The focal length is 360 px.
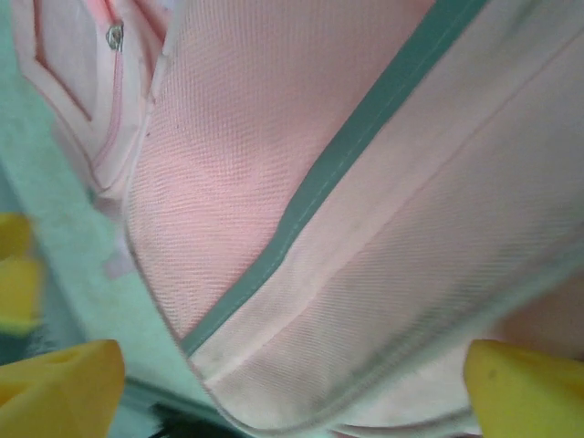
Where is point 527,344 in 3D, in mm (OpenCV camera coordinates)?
(62, 32, 93)

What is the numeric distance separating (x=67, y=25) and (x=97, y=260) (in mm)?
332

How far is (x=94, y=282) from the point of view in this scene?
0.512 m

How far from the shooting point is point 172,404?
1.651ft

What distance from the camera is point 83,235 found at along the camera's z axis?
47.4 cm

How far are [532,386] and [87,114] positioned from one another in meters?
0.278

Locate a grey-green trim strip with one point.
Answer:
[365, 137]

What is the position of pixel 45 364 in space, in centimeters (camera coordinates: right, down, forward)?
(-5.3, 3.0, 7.6)

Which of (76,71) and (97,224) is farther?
(97,224)

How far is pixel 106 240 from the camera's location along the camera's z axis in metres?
0.436

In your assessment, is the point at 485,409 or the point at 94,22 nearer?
the point at 485,409

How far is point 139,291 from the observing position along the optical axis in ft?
1.413

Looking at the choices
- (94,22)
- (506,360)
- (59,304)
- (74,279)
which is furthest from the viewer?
(59,304)

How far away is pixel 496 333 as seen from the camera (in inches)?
3.78

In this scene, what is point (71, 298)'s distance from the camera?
1.988 ft

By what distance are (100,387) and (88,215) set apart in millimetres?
419

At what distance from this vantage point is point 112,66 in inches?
7.74

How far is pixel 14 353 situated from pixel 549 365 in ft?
0.773
